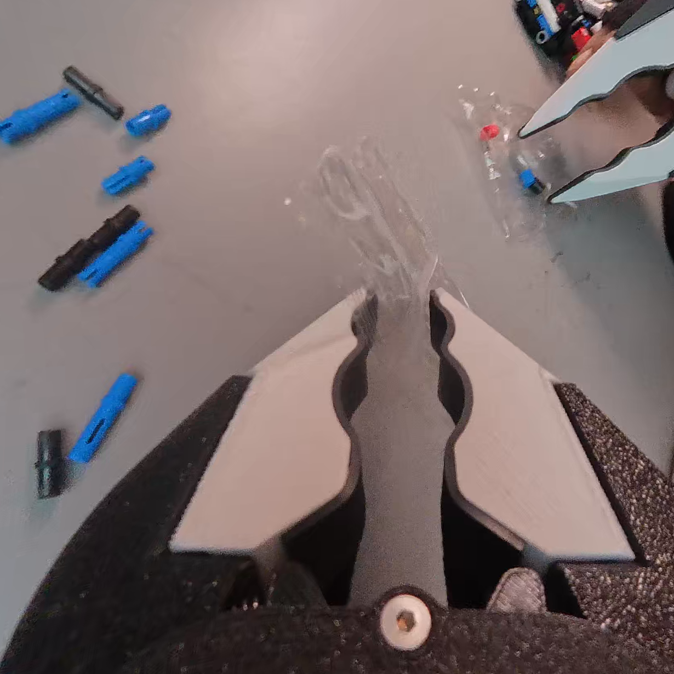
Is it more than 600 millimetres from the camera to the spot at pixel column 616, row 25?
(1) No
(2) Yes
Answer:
(1)
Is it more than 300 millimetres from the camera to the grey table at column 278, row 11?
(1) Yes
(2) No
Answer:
(2)
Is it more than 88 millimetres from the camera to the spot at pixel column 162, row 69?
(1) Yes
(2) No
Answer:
(1)
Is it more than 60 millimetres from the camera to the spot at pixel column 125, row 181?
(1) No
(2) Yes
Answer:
(2)
